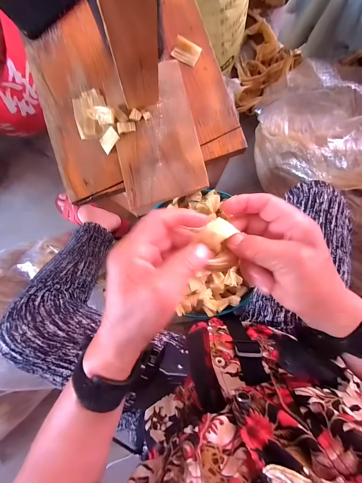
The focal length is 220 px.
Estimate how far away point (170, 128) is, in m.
0.277
